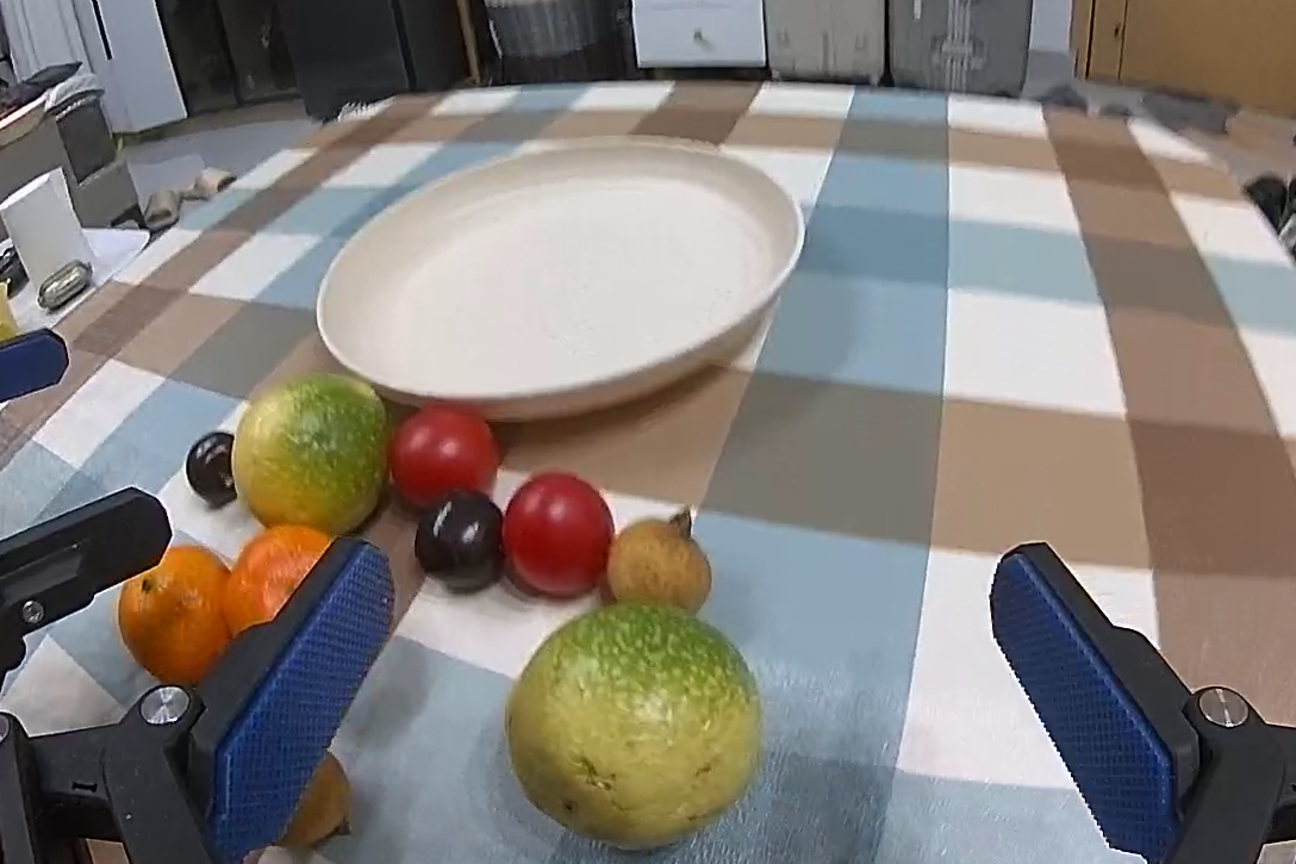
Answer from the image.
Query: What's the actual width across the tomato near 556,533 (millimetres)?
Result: 28
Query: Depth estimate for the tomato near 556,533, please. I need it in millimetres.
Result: 169
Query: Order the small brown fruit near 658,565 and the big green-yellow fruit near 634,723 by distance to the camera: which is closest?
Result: big green-yellow fruit
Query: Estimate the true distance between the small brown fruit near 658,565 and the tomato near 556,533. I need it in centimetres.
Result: 2.6
